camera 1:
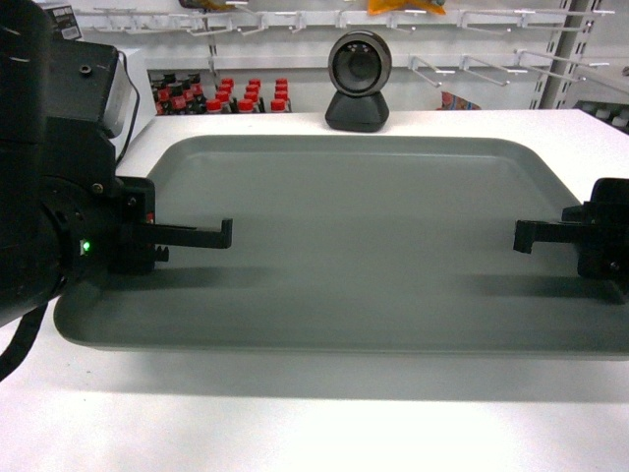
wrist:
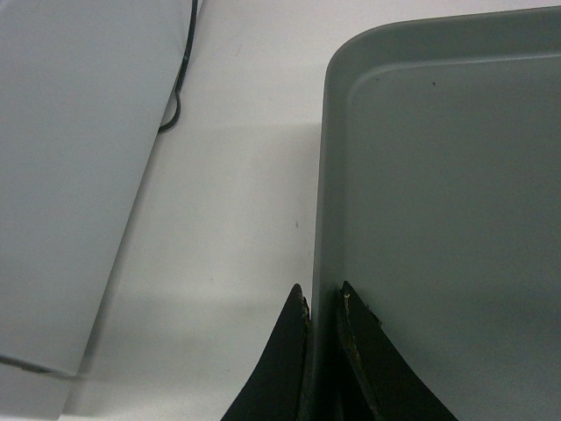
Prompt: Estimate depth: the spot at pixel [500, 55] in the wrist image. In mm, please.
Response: Approx. 148 mm

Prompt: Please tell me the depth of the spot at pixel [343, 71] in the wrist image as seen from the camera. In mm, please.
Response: Approx. 149 mm

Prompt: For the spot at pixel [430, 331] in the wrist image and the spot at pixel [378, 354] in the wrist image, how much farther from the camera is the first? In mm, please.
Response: Approx. 26 mm

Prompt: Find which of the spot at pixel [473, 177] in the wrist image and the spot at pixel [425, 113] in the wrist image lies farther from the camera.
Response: The spot at pixel [425, 113] in the wrist image

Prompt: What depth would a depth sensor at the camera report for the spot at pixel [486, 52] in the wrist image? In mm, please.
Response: Approx. 149 mm

